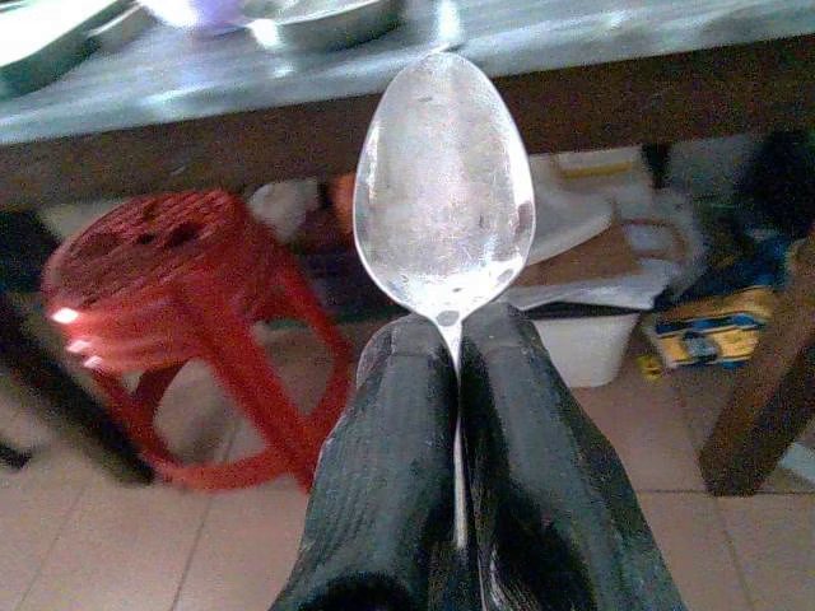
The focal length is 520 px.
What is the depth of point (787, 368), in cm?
55.7
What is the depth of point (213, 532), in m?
0.89
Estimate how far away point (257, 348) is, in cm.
72.1
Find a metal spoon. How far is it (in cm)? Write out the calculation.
Pixel: (442, 191)
Endpoints: (384, 290), (502, 102)
Size in the image = √((502 − 384)² + (290 − 102)²) = 222 px
Real size ≈ 5.1 cm
Depth = focal length × real size ÷ size in the image = 520 × 5.1 ÷ 222 = 11.9 cm
